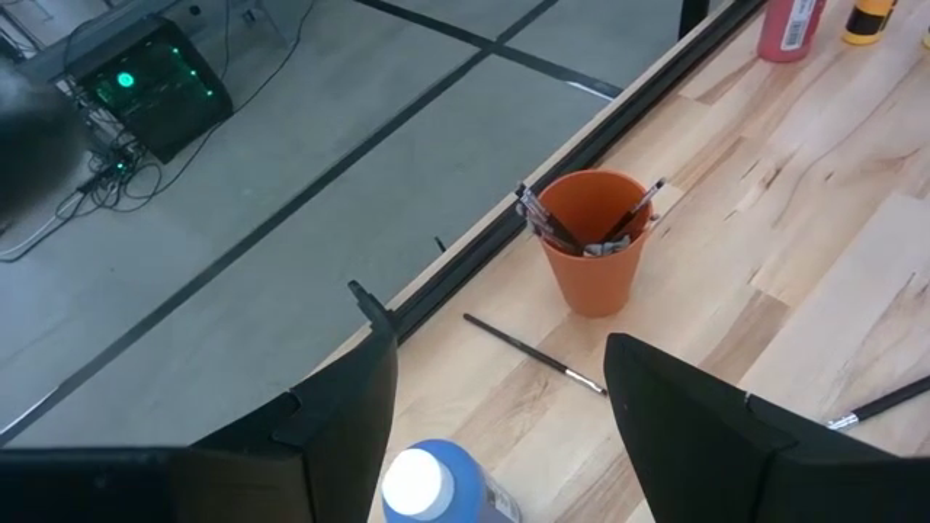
- Find the left/right offset of the upright blue bottle seen at (430,488) relative to the tips of the gripper. Tell me briefly.
- 26 mm to the left, approximately.
- Say the depth of the upright blue bottle seen at (430,488). Tell me briefly.
- About 198 mm from the camera.
- Check the wrist cam and decide if the hand goes up or down to aim at the upright blue bottle seen at (430,488). Tell me briefly.
- Down, in the camera frame.
